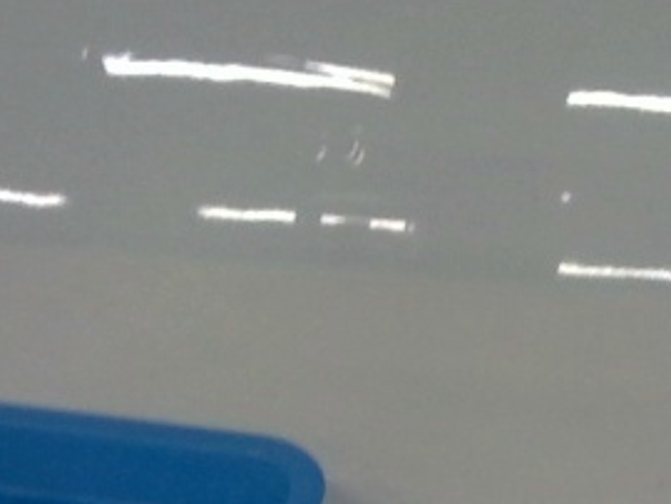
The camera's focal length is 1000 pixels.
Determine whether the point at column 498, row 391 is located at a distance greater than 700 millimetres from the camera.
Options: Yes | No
No
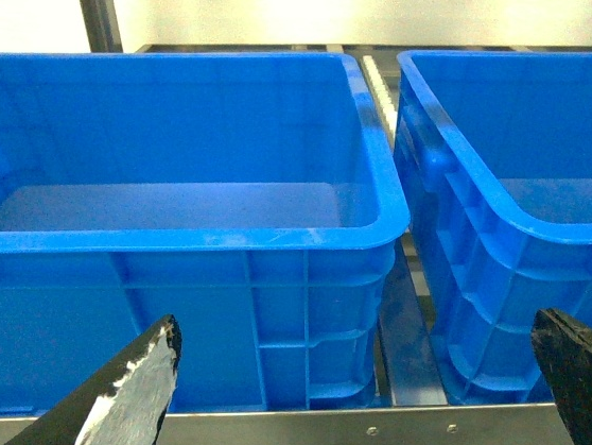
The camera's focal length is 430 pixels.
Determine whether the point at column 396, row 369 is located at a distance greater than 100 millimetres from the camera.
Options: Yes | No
Yes
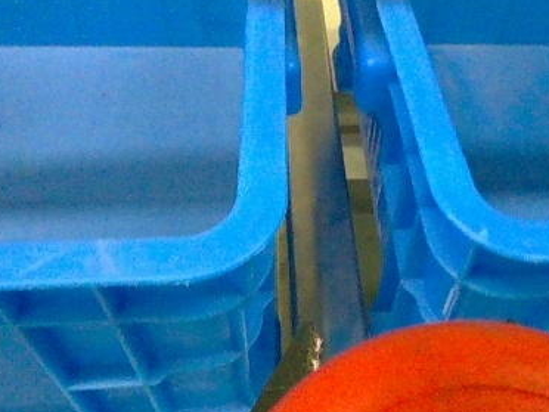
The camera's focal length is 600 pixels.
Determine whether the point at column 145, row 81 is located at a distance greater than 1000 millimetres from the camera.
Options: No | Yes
No
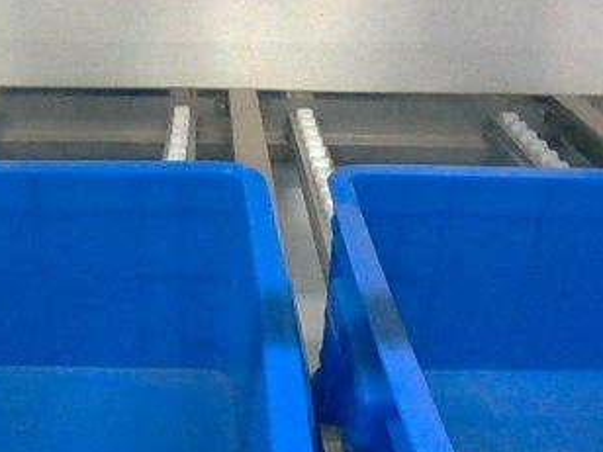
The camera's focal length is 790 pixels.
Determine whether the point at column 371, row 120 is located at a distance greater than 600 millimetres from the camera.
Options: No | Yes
Yes
